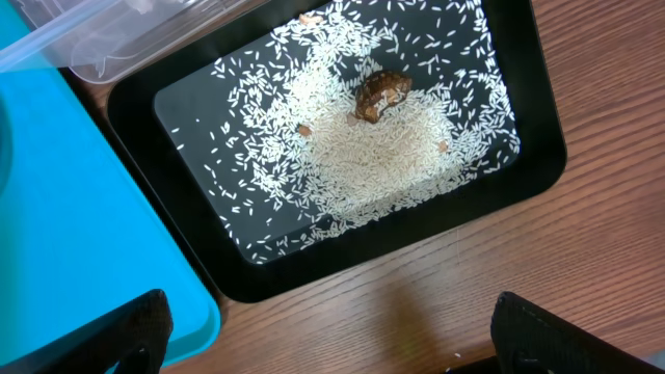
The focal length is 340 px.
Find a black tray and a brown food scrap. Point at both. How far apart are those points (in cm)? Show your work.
Black tray: pixel (540, 156), depth ≈ 25.1 cm
Brown food scrap: pixel (379, 92), depth ≈ 23.1 cm
Difference across the image ≈ 13.1 cm
Depth difference = 25.1 - 23.1 = 2.0 cm
Distance = √(difference across the image² + depth difference²) = √(13.1² + 2.0²) = 13.3 cm
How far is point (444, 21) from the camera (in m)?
0.235
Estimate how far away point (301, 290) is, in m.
0.312
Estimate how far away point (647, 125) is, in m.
0.259
